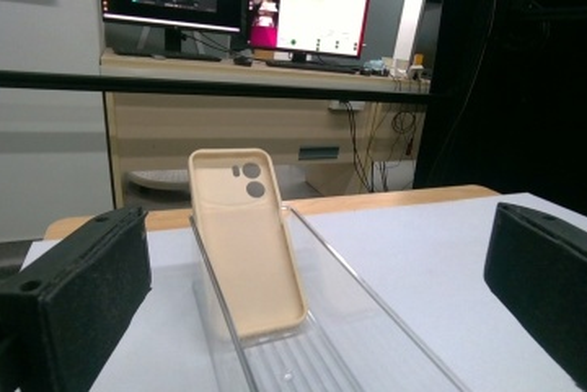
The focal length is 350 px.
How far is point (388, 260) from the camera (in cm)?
40.8
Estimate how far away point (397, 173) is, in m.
1.955
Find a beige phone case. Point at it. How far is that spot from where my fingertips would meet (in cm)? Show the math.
Where the fingertips would meet: at (312, 216), depth ≈ 11.2 cm
Beige phone case: at (237, 200), depth ≈ 32.6 cm
Forward = object depth - fingertip depth = 32.6 - 11.2 = 21.4 cm
Right of the fingertips ≈ -4.9 cm
Down from the fingertips ≈ -0.2 cm
Distance = √(forward² + right² + down²) = √(21.4² + (-4.9)² + (-0.2)²) = 22.0 cm
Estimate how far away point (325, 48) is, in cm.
181.5
